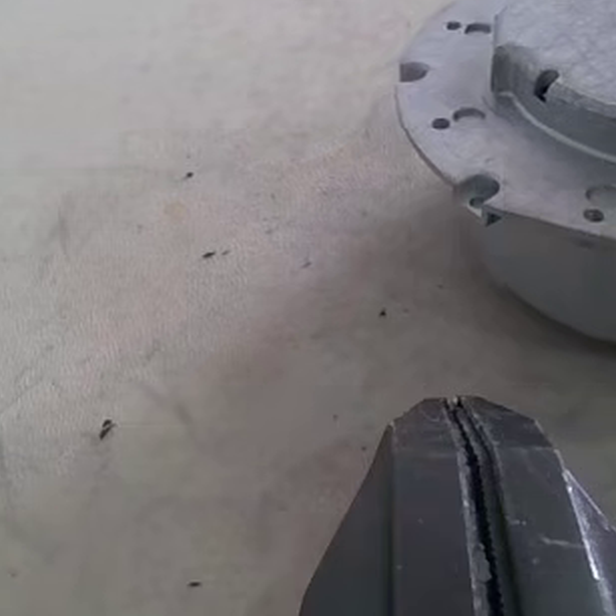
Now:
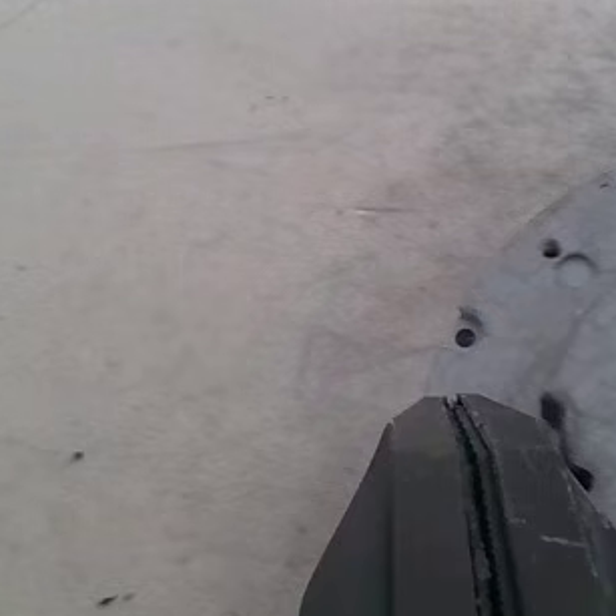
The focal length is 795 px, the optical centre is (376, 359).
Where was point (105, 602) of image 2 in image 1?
[203, 261]
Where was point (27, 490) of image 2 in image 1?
[143, 200]
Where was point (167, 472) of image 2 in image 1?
[255, 186]
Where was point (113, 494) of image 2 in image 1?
[211, 200]
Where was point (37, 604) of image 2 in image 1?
[150, 263]
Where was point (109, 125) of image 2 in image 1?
out of view
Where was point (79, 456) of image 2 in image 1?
[185, 179]
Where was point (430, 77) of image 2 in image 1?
out of view
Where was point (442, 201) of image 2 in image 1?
hidden
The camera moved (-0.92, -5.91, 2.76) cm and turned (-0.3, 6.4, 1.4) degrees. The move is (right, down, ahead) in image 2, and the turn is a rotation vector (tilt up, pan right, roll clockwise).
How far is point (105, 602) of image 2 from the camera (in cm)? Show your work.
In image 1: (203, 261)
Lens distortion: small
Corrected for the turn = (203, 261) rotated by (0.3, -6.4, -1.4) degrees = (105, 259)
Disparity in y = 259 - 602 = -343 px
Pixels from centre = 259 - 359 = -100 px
Depth = (focal length × move down - pixels from centre × move ahead) / disparity = (795 × (-5.91) - (-100) × 2.76) / (-343) = (-4698.45 - (-276)) / (-343) = -4422.45 / (-343) = 12.9 cm
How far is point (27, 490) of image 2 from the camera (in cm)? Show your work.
In image 1: (143, 200)
Lens distortion: small
Corrected for the turn = (143, 200) rotated by (0.3, -6.4, -1.4) degrees = (38, 196)
Disparity in y = 196 - 490 = -294 px
Pixels from centre = 196 - 359 = -163 px
Depth = (focal length × move down - pixels from centre × move ahead) / disparity = (795 × (-5.91) - (-163) × 2.76) / (-294) = (-4698.45 - (-449.88)) / (-294) = -4248.57 / (-294) = 14.5 cm
